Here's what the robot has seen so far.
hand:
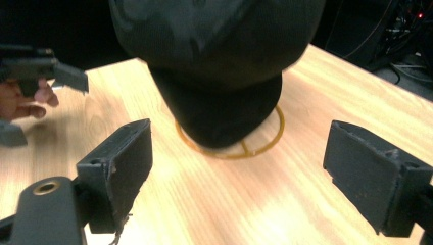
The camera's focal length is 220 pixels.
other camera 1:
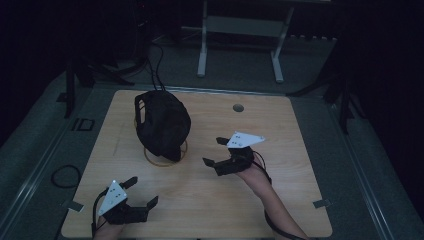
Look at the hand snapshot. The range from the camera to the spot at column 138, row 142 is 8.1 centimetres.
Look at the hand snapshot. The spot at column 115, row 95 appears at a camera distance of 38.0 centimetres.
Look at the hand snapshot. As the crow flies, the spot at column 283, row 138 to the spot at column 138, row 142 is 25.2 centimetres.
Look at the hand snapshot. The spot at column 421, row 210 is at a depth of 6.3 centimetres.
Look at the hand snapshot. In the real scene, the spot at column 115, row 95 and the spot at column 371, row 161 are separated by 38.6 centimetres, point to point.
